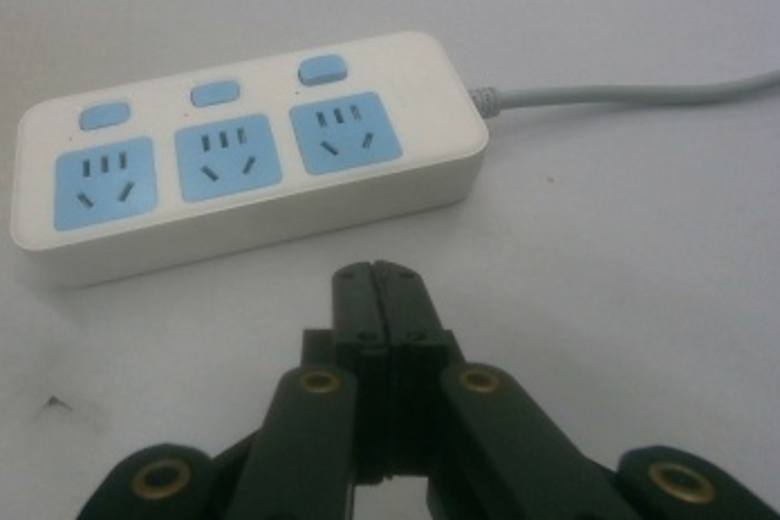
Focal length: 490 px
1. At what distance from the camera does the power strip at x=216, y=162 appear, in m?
0.168 m
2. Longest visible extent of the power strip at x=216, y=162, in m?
0.164 m
